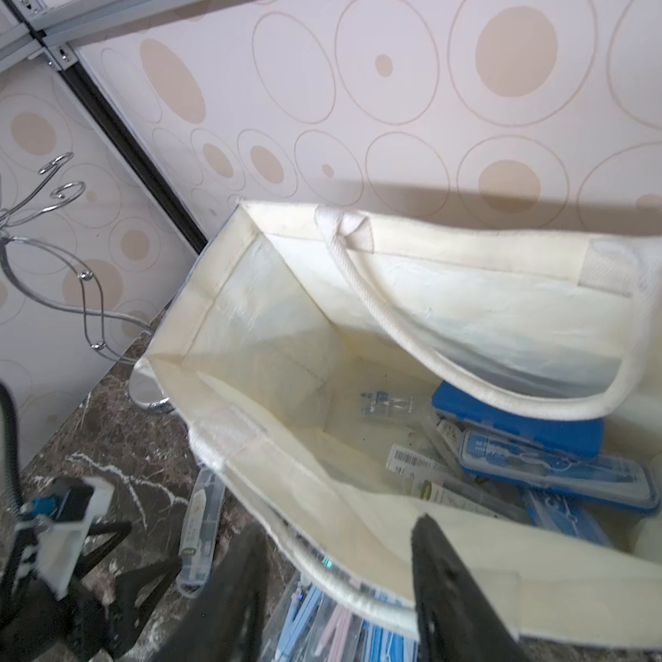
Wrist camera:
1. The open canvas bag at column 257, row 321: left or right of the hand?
left
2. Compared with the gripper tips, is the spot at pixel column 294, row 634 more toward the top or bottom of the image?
bottom
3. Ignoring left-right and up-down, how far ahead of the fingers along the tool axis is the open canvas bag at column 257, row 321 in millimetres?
249 mm
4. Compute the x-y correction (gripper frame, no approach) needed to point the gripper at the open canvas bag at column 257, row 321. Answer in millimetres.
77 mm to the left, 61 mm down
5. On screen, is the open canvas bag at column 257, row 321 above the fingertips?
yes
